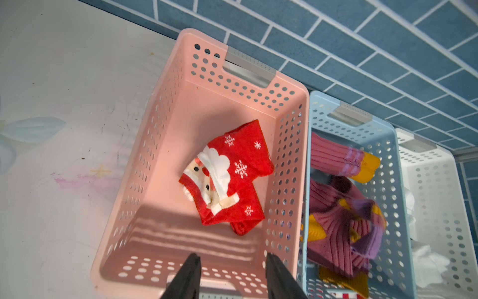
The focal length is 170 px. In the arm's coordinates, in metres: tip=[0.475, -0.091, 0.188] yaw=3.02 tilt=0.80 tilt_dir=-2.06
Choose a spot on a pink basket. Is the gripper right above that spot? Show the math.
Pink basket: at (159, 123)
Going straight down, the gripper lands at: (194, 225)
Gap right in the image: about -0.059 m
Gap up in the image: about 0.128 m
Image right, in the arm's axes = (cos(yaw), sin(yaw)) = (cos(3.02), sin(3.02)) = (-0.993, 0.121)
Image up, in the arm's axes = (-sin(yaw), cos(yaw)) = (-0.121, -0.993)
Move = gap right * image right + gap up * image up = -0.059 * (-0.993, 0.121) + 0.128 * (-0.121, -0.993) = (0.043, -0.134) m
New position = tip + move = (0.475, -0.091) + (0.043, -0.134) = (0.518, -0.225) m
Distance to move = sqrt(0.043^2 + (-0.134)^2) = 0.141 m
Lined up (within 0.02 m)? 0.141 >= 0.02, so no
